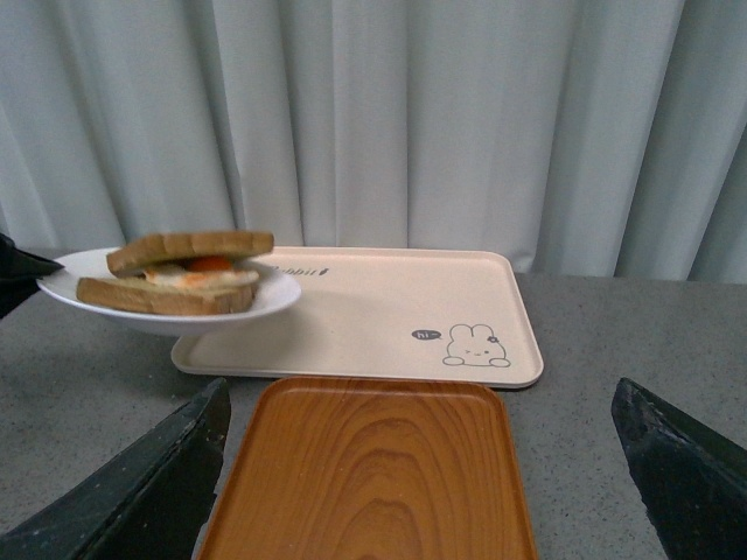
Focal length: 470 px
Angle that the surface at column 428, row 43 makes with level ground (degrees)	88
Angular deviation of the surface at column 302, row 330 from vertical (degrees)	89
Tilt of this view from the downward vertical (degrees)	60
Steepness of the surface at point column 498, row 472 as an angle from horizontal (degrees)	1
